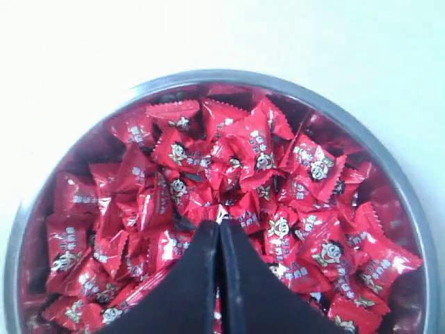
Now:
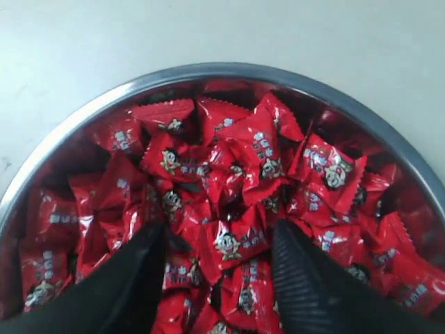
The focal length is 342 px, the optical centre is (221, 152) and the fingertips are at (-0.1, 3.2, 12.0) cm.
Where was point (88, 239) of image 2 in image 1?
[106, 217]
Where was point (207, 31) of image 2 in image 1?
[211, 41]
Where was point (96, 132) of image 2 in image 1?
[114, 126]
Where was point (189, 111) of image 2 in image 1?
[195, 111]
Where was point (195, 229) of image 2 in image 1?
[199, 210]
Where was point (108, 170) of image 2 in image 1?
[124, 159]
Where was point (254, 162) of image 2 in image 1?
[250, 155]
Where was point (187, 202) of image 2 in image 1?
[192, 188]
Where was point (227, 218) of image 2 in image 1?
[226, 203]
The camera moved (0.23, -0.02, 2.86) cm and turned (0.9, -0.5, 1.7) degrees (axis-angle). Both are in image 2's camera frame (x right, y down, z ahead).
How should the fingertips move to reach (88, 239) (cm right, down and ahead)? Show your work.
Match in image 1: (106, 217)
Lens distortion: small
Corrected for the turn = (106, 217) rotated by (-0.9, 0.5, -1.7) degrees = (111, 226)
Shift in x = 111 − 88 = 23 px
Pixels from centre = 111 − 221 = -110 px
Depth = (focal length × move right − pixels from centre × move ahead) ÷ shift = (342 × 0.23 − (-110) × 2.86) ÷ 23 = (78.66 − (-314.6)) ÷ 23 = 393.26 ÷ 23 = 17.1 cm
Right of the camera = (x − centre x) × depth ÷ focal length = (88 − 221) × 17.1 ÷ 342 = -6.7 cm
Down from the camera = (y − centre y) × depth ÷ focal length = (239 − 152) × 17.1 ÷ 342 = 4.4 cm
Offset = (right, down, depth) − fingertips = (-6.7, 4.4, 17.1) − (-0.1, 3.2, 12.0) = (-6.6, 1.2, 5.1) cm
Between the fingers? no
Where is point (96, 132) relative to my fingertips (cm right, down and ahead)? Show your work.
Match in image 1: (114, 126)
Lens distortion: small
Corrected for the turn = (114, 126) rotated by (-0.9, 0.5, -1.7) degrees = (117, 135)
Shift in x = 117 − 96 = 21 px
Pixels from centre = 117 − 221 = -104 px
Depth = (focal length × move right − pixels from centre × move ahead) ÷ shift = (342 × 0.23 − (-104) × 2.86) ÷ 21 = (78.66 − (-297.44)) ÷ 21 = 376.1 ÷ 21 = 17.9 cm
Right of the camera = (x − centre x) × depth ÷ focal length = (96 − 221) × 17.9 ÷ 342 = -6.5 cm
Down from the camera = (y − centre y) × depth ÷ focal length = (132 − 152) × 17.9 ÷ 342 = -1.0 cm
Offset = (right, down, depth) − fingertips = (-6.5, -1.0, 17.9) − (-0.1, 3.2, 12.0) = (-6.4, -4.2, 5.9) cm
Between the fingers? no
